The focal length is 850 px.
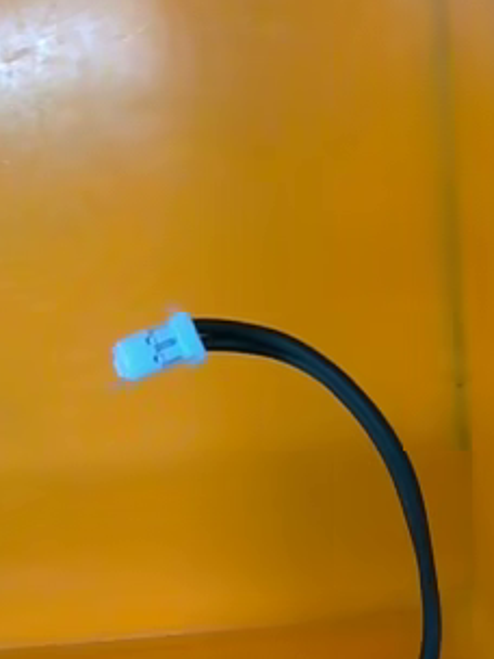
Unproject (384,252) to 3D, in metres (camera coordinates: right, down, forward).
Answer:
(0.032, -0.017, 0.201)

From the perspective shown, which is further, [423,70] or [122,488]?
[122,488]

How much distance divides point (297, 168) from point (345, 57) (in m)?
0.025

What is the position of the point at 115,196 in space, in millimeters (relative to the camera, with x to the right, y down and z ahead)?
(-30, -30, 201)

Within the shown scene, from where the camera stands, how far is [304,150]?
0.195 metres

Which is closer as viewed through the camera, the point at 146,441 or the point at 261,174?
the point at 261,174

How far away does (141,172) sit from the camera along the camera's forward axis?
0.199 metres

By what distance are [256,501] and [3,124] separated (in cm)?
10.9

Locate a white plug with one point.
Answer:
(157,343)

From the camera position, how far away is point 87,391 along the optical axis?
21.5 cm

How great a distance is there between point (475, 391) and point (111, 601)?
0.114 meters

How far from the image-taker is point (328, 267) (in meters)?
0.202

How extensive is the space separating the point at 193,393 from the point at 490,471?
74 millimetres

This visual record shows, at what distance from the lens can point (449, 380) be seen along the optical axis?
208 millimetres

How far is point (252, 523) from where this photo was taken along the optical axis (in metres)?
0.223

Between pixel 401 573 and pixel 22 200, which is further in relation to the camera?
pixel 401 573

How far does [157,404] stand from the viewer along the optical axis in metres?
0.215

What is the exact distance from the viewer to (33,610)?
0.234 meters
